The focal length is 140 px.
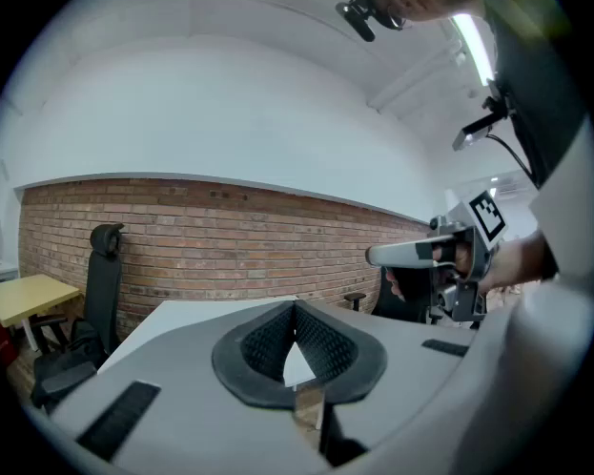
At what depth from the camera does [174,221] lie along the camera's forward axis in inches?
25.88

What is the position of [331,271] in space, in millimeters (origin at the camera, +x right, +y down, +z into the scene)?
(268, 266, 1096)

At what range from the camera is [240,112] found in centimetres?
69.1

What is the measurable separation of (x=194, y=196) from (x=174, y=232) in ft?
0.765

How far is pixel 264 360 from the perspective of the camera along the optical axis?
0.229ft

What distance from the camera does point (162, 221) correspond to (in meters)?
0.627

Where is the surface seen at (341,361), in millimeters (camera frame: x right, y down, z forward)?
(23, 64, 60)

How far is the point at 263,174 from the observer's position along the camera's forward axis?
75.3 cm

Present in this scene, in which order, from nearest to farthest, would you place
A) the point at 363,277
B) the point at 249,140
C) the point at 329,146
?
the point at 249,140 → the point at 329,146 → the point at 363,277

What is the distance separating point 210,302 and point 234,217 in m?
0.515

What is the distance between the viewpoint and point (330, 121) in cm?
102.5

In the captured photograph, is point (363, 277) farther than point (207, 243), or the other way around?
point (363, 277)

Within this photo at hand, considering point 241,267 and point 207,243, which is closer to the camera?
point 207,243

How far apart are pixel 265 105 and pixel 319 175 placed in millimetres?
630

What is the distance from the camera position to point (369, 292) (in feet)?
4.266

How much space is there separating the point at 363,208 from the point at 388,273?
1.288m

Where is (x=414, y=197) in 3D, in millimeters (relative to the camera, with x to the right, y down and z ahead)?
(1634, -547, 1648)

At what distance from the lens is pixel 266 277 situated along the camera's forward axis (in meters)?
0.875

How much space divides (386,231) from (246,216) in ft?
4.817

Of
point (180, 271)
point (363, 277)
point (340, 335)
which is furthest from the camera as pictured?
point (363, 277)

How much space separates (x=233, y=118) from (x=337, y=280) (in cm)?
135.9

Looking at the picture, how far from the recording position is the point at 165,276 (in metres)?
0.620

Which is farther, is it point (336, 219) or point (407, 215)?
point (407, 215)
